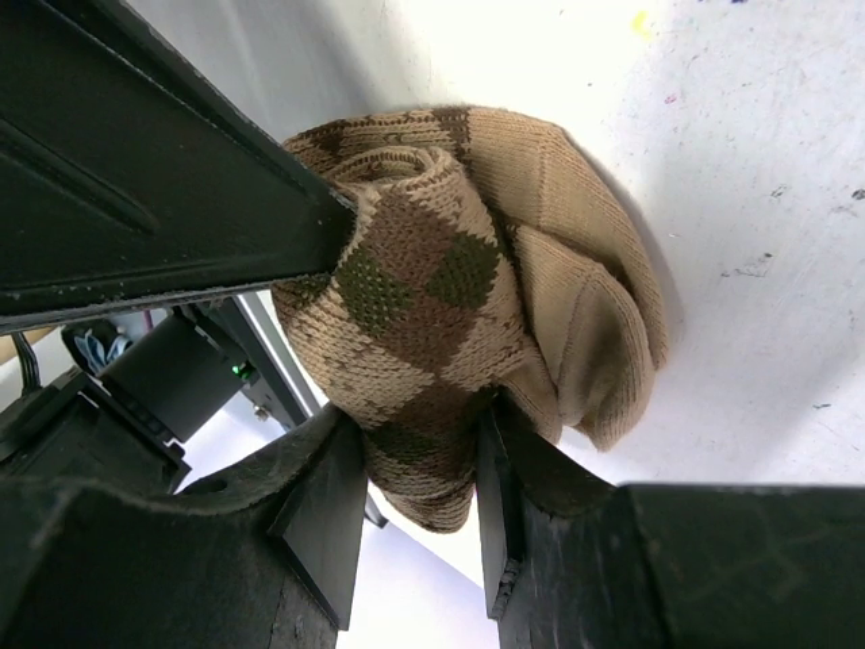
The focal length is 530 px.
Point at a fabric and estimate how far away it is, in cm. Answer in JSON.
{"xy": [493, 269], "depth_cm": 10.0}
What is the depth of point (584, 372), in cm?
11.8
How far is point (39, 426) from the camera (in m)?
0.248
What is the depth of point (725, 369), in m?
0.110
